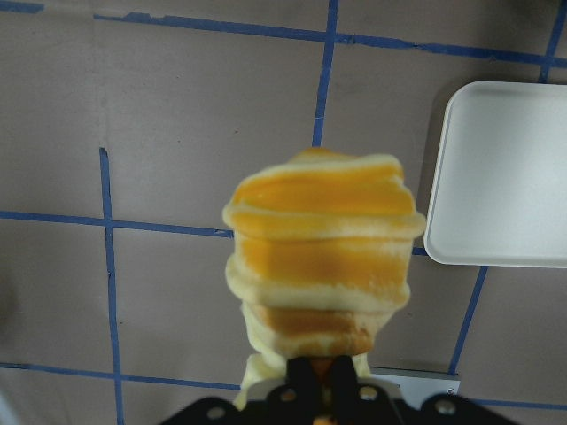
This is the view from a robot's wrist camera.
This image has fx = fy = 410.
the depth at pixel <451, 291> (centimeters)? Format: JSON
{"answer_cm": 54.5}
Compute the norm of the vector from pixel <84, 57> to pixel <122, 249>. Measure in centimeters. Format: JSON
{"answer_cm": 23.0}
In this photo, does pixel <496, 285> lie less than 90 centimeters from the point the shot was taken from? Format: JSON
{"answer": true}
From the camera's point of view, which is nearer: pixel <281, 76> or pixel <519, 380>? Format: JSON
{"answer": "pixel <281, 76>"}
